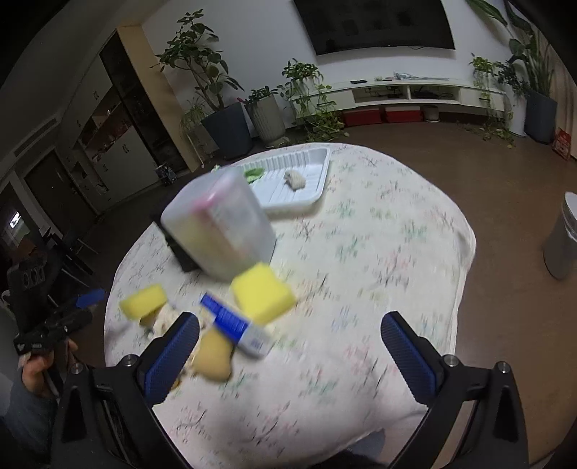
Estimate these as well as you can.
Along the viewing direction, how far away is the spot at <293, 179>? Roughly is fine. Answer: 15 inches.
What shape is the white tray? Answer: The white tray is rectangular with rounded corners.
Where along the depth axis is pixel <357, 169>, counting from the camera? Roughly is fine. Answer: 15 inches.
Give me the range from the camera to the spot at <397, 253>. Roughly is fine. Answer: 9 inches.
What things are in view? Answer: In view are a table with a patterned cloth, a white tray, a roll of white paper, yellow items, a blue and white item, potted plants, a wall-mounted TV, a low white shelf unit and black gripper fingers.
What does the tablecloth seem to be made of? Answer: It seems to be made of fabric with a small floral print.
